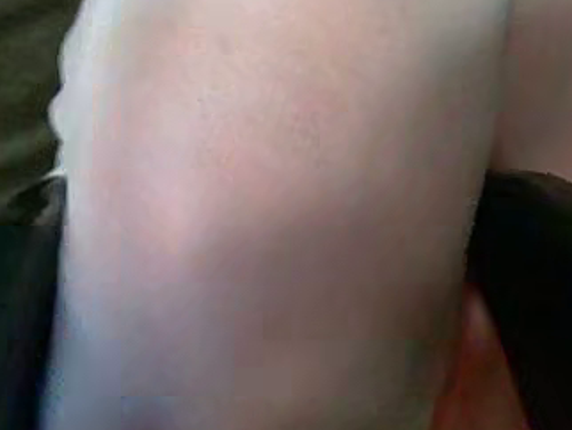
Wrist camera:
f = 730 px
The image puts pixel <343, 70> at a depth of 2.9 inches.
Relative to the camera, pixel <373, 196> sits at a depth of 3.0 inches.
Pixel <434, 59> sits 3.0 inches from the camera.
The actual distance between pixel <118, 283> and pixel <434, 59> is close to 1.6 inches.
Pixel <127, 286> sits 3.1 inches from the camera.
